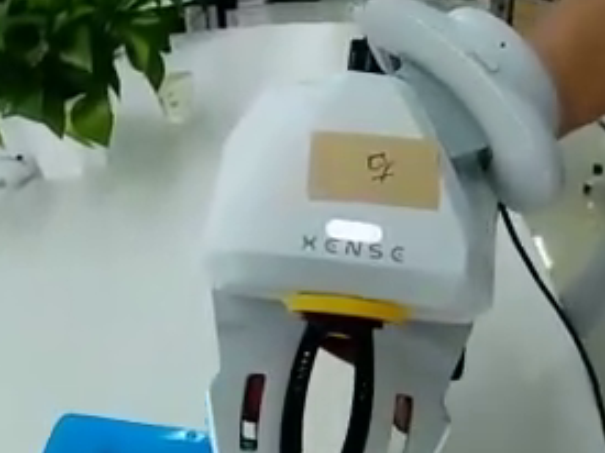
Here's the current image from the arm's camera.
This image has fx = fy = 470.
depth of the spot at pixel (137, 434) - 24.4 centimeters
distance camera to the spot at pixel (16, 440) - 28.5 centimeters
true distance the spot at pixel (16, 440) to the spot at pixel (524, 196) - 37.2 centimeters
